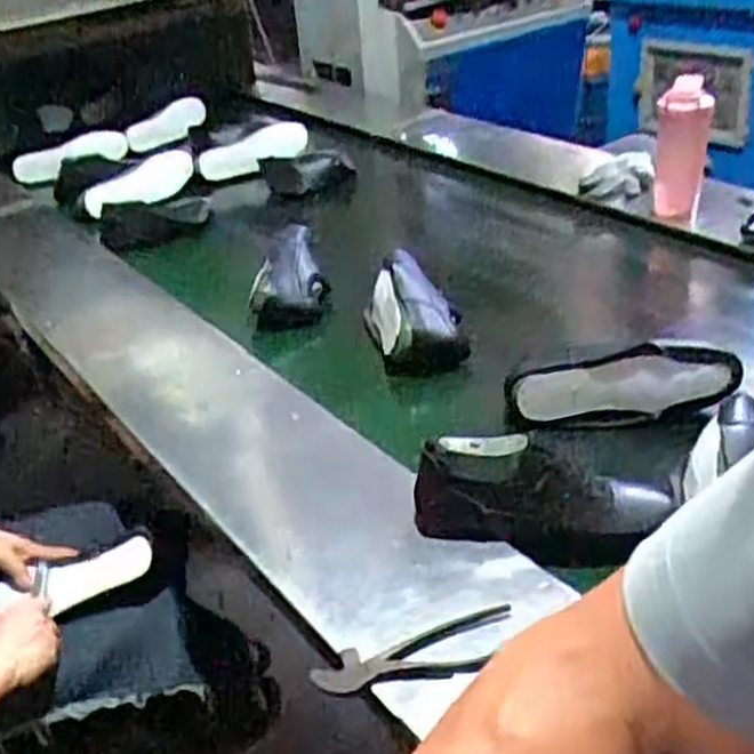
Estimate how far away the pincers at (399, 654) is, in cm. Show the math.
Edges: (308, 674), (508, 615)
Physical size: about 19.3 cm
Size in pixels = sqrt((508 - 308)^2 + (674 - 615)^2) = 209 px
Focal length: about 920 px
Distance from the camera = focal length * physical size / size in pixels = 920 * 19.3 / 209 = 85.0 cm
